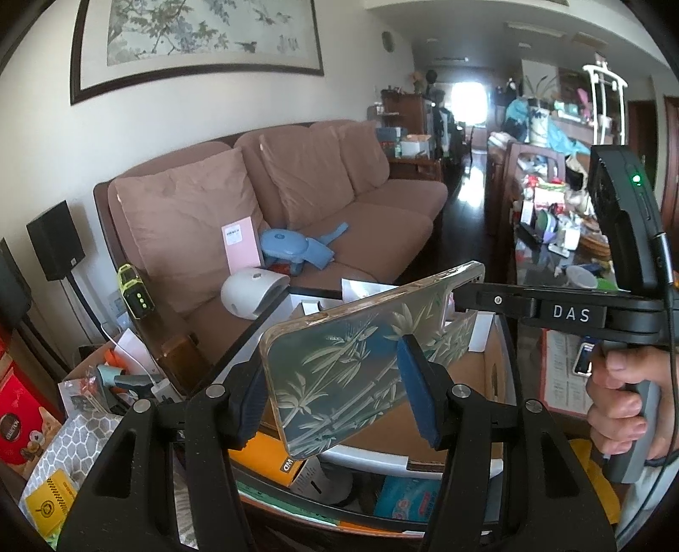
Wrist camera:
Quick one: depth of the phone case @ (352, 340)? It's 0.11 meters away.
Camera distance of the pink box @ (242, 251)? 0.81 meters from the camera.
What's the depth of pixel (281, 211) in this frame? 1.16 meters.
